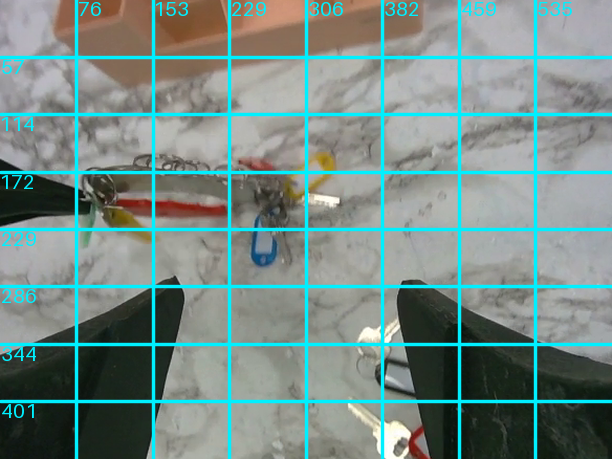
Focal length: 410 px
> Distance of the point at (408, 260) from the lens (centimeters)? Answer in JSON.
{"result_cm": 30.5}
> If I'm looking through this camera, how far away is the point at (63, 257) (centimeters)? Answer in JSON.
{"result_cm": 43.1}
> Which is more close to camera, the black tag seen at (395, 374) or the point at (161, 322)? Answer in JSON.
{"result": "point at (161, 322)"}
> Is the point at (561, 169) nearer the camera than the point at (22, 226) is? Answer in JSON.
{"result": true}
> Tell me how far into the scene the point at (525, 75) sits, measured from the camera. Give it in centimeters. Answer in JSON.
{"result_cm": 30.9}
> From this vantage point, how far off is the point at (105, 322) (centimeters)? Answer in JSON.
{"result_cm": 10.0}
